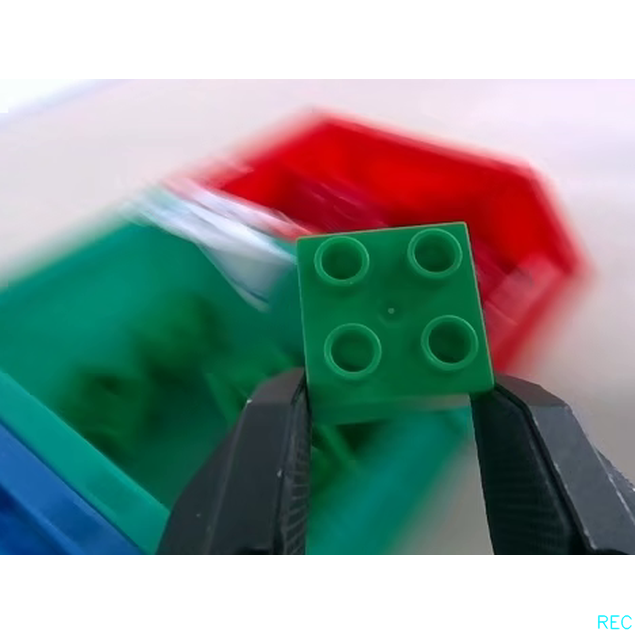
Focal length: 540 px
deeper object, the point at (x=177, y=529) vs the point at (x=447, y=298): the point at (x=447, y=298)
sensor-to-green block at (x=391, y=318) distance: 9.6 cm
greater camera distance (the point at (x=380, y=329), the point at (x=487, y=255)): the point at (x=487, y=255)
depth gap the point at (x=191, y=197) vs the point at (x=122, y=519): 12.5 cm
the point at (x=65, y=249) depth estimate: 22.6 cm
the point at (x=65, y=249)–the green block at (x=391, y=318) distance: 17.6 cm
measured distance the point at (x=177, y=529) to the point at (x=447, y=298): 6.0 cm
